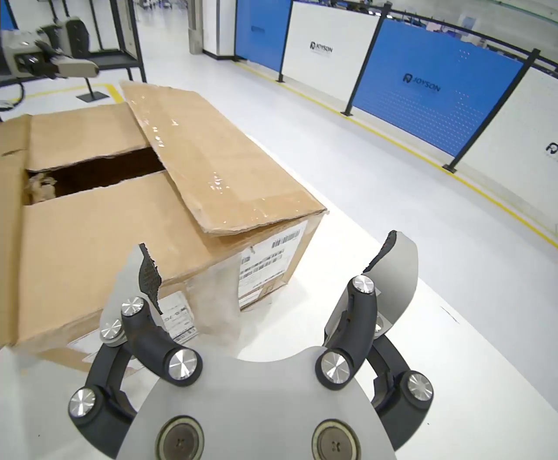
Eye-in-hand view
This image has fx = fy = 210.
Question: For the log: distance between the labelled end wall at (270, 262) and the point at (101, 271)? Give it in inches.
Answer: 5.4 inches

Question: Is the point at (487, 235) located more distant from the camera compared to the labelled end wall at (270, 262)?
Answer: yes

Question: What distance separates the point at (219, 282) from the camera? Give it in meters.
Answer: 0.176 meters

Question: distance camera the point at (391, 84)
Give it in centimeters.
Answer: 226.6 centimeters

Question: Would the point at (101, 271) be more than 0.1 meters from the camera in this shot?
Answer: yes

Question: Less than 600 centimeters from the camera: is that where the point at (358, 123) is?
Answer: yes

